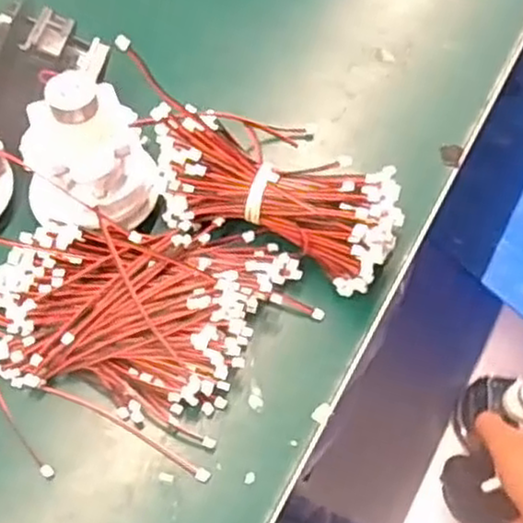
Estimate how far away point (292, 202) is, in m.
0.349
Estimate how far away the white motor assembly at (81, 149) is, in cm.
36.0
